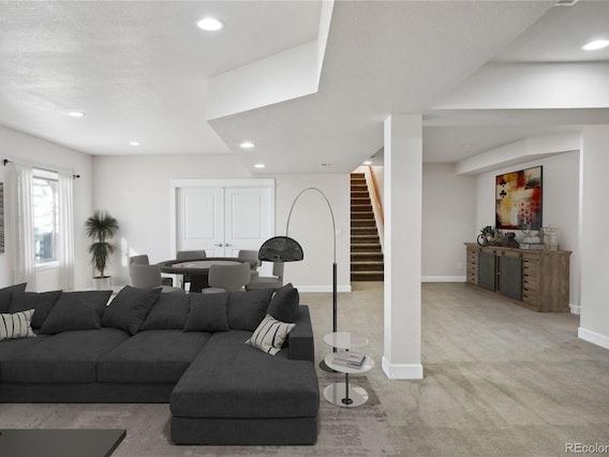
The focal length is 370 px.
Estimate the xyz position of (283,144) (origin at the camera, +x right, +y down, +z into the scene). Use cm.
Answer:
(-27, -108, 472)

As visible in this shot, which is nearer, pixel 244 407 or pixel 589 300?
pixel 244 407

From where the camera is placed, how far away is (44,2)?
7.20ft

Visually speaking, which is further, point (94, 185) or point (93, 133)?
point (94, 185)

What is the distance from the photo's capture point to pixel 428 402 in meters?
2.98

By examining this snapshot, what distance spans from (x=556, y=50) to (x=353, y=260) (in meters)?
6.50

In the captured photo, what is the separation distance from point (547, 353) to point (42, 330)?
17.0 ft

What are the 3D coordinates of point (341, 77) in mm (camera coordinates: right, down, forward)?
(251, -1032, 2526)

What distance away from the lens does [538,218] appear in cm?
655

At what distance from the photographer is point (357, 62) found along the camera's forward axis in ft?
7.45

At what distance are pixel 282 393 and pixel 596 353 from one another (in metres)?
3.77

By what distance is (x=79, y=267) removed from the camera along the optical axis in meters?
6.91

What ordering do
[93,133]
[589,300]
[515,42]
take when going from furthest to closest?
1. [93,133]
2. [589,300]
3. [515,42]

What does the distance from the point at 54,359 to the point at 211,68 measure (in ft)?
9.02

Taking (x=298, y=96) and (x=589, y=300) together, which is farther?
(x=589, y=300)

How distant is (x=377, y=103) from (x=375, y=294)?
480cm

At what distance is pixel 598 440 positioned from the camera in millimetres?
2491

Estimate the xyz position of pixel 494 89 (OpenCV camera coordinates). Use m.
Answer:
(1.66, -1.21, 3.27)

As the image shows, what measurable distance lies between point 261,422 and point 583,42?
3535 millimetres

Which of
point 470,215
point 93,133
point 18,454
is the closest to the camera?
point 18,454

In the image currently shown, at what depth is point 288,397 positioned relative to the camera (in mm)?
2354

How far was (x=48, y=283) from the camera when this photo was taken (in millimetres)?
6003

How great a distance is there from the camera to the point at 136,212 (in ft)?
24.6
